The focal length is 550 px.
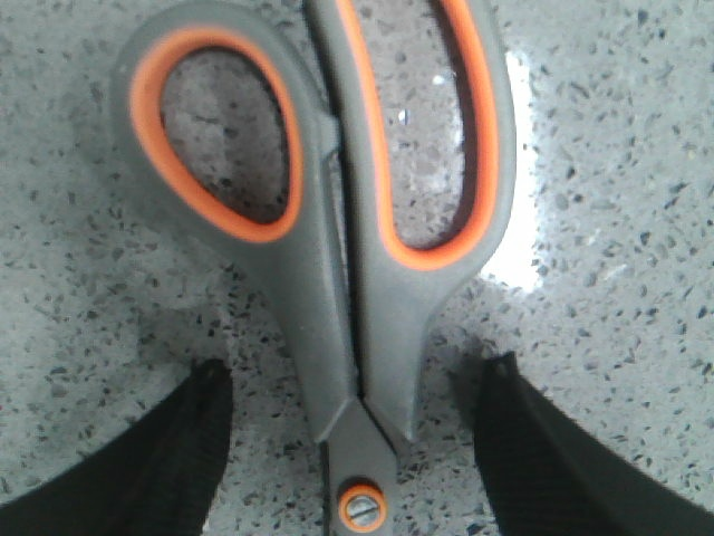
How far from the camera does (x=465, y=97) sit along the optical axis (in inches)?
4.53

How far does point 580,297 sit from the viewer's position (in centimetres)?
12.1

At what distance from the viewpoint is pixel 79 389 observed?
0.12 metres

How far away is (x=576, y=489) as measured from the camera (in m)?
0.07

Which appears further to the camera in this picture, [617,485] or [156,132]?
[156,132]

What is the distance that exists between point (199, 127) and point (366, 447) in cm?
7.7

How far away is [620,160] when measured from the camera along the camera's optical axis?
11.6 cm

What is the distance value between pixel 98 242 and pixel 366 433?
71 millimetres

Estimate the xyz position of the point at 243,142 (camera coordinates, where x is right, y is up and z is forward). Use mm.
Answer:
(-24, 22, 117)

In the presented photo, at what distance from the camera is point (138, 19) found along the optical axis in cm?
11.4

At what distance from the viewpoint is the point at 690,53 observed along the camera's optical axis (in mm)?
113

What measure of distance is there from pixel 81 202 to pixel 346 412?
0.07 metres

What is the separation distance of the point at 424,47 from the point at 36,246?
93 mm

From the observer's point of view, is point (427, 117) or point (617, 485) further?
point (427, 117)

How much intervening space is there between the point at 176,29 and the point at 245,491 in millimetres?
102

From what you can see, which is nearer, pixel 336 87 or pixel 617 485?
pixel 617 485

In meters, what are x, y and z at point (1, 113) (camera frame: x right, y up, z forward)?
(-0.075, 0.028, 0.116)

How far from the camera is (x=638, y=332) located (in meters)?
0.12

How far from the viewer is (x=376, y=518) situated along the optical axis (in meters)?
0.12

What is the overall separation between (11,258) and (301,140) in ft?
0.23

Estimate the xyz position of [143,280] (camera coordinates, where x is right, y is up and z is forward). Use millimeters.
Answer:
(-47, -8, 121)
